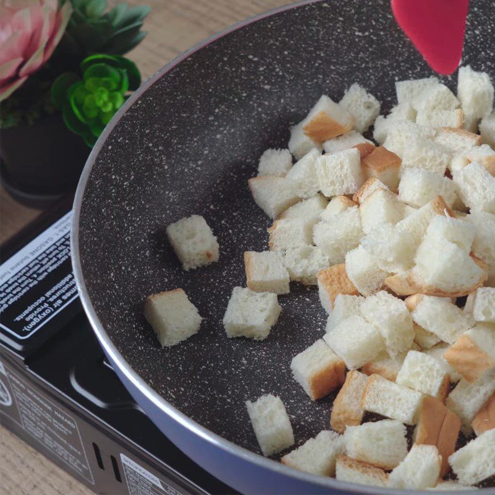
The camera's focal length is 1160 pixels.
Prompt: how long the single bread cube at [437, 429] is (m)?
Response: Approximately 0.031 meters.

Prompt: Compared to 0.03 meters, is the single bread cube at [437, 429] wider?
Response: No.

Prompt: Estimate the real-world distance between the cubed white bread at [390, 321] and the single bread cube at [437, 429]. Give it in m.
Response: Around 0.052 meters, point to point.

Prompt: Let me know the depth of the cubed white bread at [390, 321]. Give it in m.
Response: Approximately 0.484 meters.

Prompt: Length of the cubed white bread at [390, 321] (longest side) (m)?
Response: 0.027 meters.

